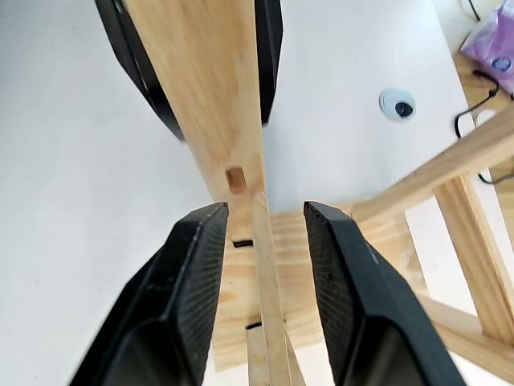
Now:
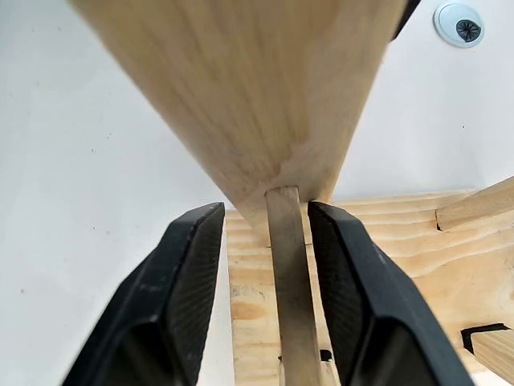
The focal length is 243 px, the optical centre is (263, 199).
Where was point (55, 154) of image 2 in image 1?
[73, 173]
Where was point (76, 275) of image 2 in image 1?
[82, 277]
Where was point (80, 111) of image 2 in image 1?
[100, 139]
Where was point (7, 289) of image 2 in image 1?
[17, 285]
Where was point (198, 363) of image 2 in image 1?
on the gripper
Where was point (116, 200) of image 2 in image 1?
[123, 217]
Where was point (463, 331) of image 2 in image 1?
hidden
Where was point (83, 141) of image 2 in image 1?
[100, 165]
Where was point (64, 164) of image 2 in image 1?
[81, 182]
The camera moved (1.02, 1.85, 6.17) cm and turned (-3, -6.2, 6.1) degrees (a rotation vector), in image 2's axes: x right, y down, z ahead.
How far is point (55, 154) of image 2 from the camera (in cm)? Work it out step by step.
Match in image 1: (73, 173)
Lens distortion: small
Without the rotation = (73, 173) rotated by (3, 6.2, -6.1) degrees = (109, 180)
Shift in x = 109 - 55 = 54 px
Pixels from centre = 109 - 263 = -154 px
Depth = (focal length * move right - pixels from centre * move ahead) / shift = (243 * 1.02 - (-154) * 6.17) / 54 = (247.86 - (-950.18)) / 54 = 1198.04 / 54 = 22.2 cm
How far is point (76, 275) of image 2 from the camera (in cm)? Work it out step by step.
Match in image 1: (82, 277)
Lens distortion: small
Without the rotation = (82, 277) rotated by (3, 6.2, -6.1) degrees = (130, 274)
Shift in x = 130 - 76 = 54 px
Pixels from centre = 130 - 263 = -133 px
Depth = (focal length * move right - pixels from centre * move ahead) / shift = (243 * 1.02 - (-133) * 6.17) / 54 = (247.86 - (-820.61)) / 54 = 1068.47 / 54 = 19.8 cm
